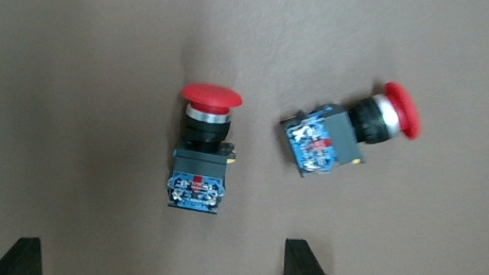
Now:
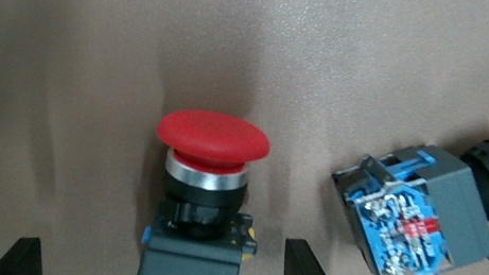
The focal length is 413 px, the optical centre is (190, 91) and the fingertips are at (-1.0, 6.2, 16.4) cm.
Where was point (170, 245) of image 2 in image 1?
[189, 154]
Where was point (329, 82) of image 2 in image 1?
[278, 68]
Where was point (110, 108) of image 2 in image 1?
[153, 83]
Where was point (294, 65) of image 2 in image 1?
[258, 58]
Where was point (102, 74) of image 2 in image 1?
[148, 64]
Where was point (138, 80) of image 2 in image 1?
[169, 67]
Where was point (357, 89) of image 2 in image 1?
[294, 72]
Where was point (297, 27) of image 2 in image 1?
[259, 37]
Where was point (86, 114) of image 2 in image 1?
[139, 87]
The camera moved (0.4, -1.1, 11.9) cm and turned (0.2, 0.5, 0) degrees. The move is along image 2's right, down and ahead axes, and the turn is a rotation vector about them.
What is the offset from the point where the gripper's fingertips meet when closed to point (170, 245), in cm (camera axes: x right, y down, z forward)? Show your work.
In image 1: (189, 154)
Lens distortion: small
Corrected for the turn = (189, 154) rotated by (-0.2, -0.5, 0) degrees = (185, 155)
Parallax in y = 155 − 245 = -90 px
Pixels from centre = 155 − 91 = 64 px
Depth = (focal length × move down − pixels from centre × move ahead) ÷ parallax = (413 × (-1.1) − 64 × 11.9) ÷ (-90) = (-454.3 − 761.6) ÷ (-90) = -1215.9 ÷ (-90) = 13.5 cm
Right of the camera = (x − centre x) × depth ÷ focal length = (170 − 190) × 13.5 ÷ 413 = -0.7 cm
Down from the camera = (y − centre y) × depth ÷ focal length = (245 − 91) × 13.5 ÷ 413 = 5.0 cm
Offset = (right, down, depth) − fingertips = (-0.7, 5.0, 13.5) − (-1.0, 6.2, 16.4) = (0.3, -1.2, -2.9) cm
If I closed now, would that point be between the fingertips? maybe
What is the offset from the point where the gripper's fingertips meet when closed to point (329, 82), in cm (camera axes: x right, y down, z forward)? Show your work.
In image 1: (278, 68)
Lens distortion: small
Corrected for the turn = (278, 68) rotated by (-0.2, -0.5, 0) degrees = (274, 69)
Parallax in x = 274 − 329 = -55 px
Pixels from centre = 274 − 190 = 84 px
Depth = (focal length × move right − pixels from centre × move ahead) ÷ parallax = (413 × 0.4 − 84 × 11.9) ÷ (-55) = (165.2 − 999.6) ÷ (-55) = -834.4 ÷ (-55) = 15.2 cm
Right of the camera = (x − centre x) × depth ÷ focal length = (329 − 190) × 15.2 ÷ 413 = 5.1 cm
Down from the camera = (y − centre y) × depth ÷ focal length = (82 − 91) × 15.2 ÷ 413 = -0.3 cm
Offset = (right, down, depth) − fingertips = (5.1, -0.3, 15.2) − (-1.0, 6.2, 16.4) = (6.1, -6.5, -1.2) cm
If I closed now, would that point be between the fingertips? no
